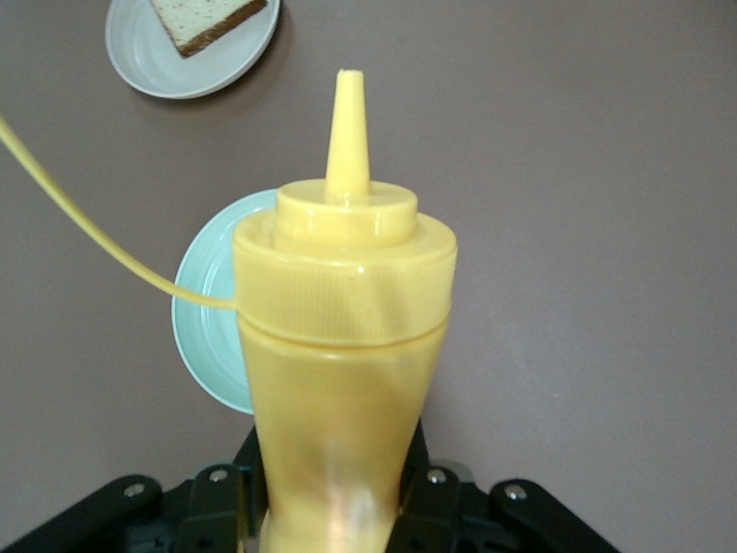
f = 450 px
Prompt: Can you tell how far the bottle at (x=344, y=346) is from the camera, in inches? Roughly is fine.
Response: 4 inches

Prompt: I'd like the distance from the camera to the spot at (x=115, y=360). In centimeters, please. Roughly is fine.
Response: 43 centimeters

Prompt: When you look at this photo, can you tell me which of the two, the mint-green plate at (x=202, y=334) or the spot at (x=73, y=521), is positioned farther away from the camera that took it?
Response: the mint-green plate at (x=202, y=334)

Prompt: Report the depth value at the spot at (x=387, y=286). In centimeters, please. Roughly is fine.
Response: 9 centimeters

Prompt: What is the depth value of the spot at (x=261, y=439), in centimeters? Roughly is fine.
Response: 12 centimeters

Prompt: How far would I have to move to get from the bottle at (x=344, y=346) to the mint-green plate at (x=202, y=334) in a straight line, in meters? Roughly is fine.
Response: 0.35 meters

